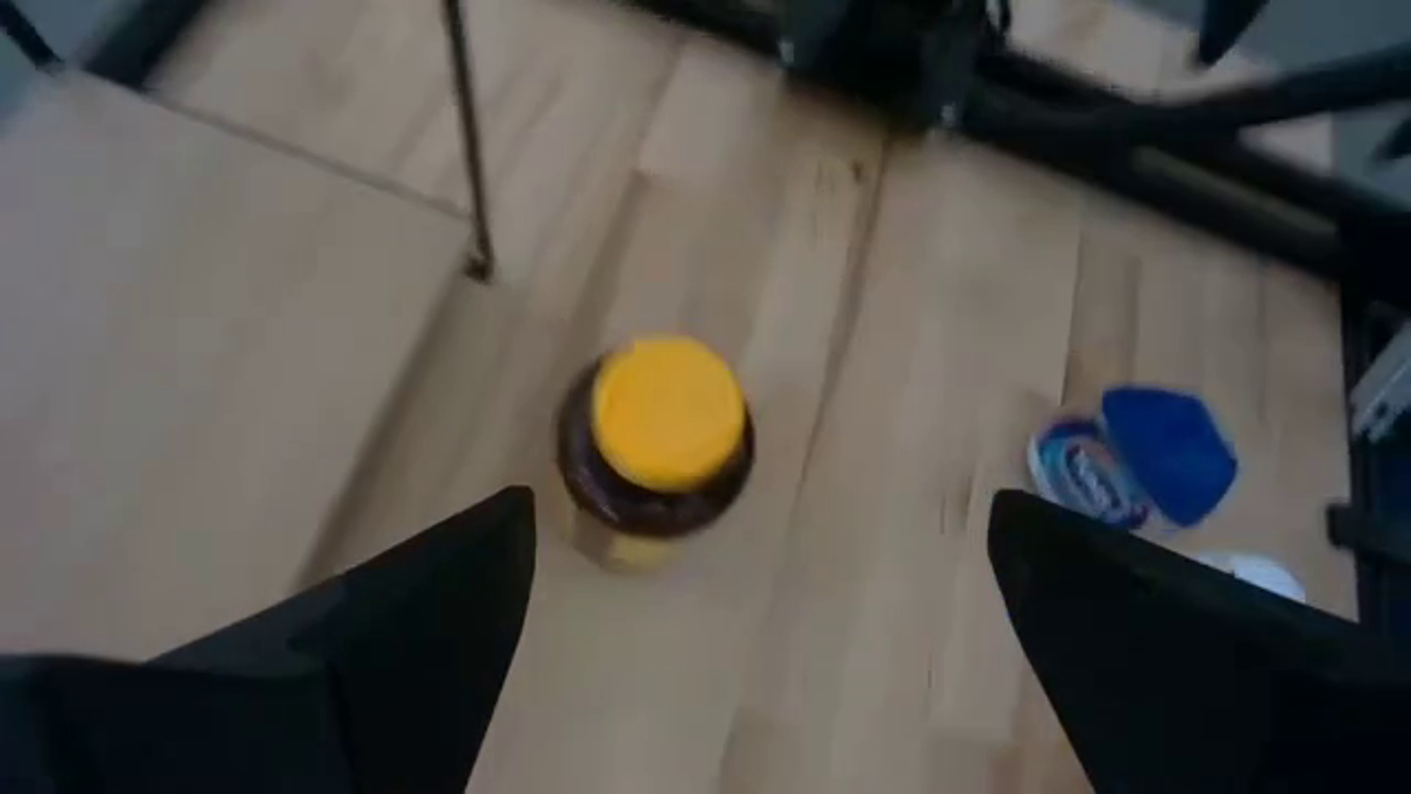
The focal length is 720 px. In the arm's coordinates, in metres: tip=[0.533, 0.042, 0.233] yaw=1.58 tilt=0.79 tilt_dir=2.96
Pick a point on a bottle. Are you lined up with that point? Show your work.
Bottle: pixel (669, 431)
Where the gripper would land if it went straight down: (636, 659)
Error right in the picture ≈ -0.005 m (measured in the arm's xy plane; from this camera angle, the point appears right of the landing spot)
Error up in the picture ≈ 0.055 m
Picture right, in the arm's axes = (cos(yaw), sin(yaw)) = (cos(1.58), sin(1.58)) = (-0.009, 1.000)
Picture up, in the arm's axes = (-sin(yaw), cos(yaw)) = (-1.000, -0.009)
Move = error right × picture right + error up × picture up = -0.005 × (-0.009, 1.000) + 0.055 × (-1.000, -0.009) = (-0.055, -0.005) m
Goal = tip + move = (0.533, 0.042) + (-0.055, -0.005) = (0.478, 0.037) m
Length of the move = √((-0.055)² + (-0.005)²) = 0.055 m
Lined up (within 0.02 m)? 0.055 ≥ 0.02, so no
